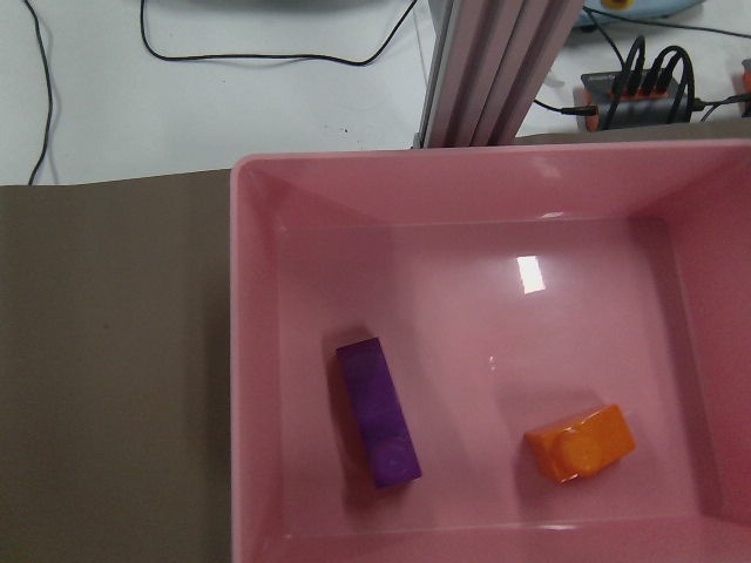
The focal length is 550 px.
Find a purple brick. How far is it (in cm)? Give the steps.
Pixel: (373, 399)
Edge pixels: (358, 343), (399, 484)
Apparent span = sqrt((399 - 358)^2 + (484 - 343)^2) = 147 px
Physical span: about 10.0 cm
Depth = focal length * physical span / apparent span = 550 * 10.0 / 147 = 37.4 cm
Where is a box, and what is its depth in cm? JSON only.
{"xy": [533, 284], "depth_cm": 41.1}
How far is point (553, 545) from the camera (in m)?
0.37
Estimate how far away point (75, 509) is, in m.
0.40
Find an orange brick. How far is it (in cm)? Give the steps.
Pixel: (577, 445)
Edge pixels: (538, 461), (628, 428)
Apparent span = sqrt((628 - 538)^2 + (461 - 428)^2) = 96 px
Physical span: about 6.4 cm
Depth = focal length * physical span / apparent span = 550 * 6.4 / 96 = 36.7 cm
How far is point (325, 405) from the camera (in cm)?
39.8
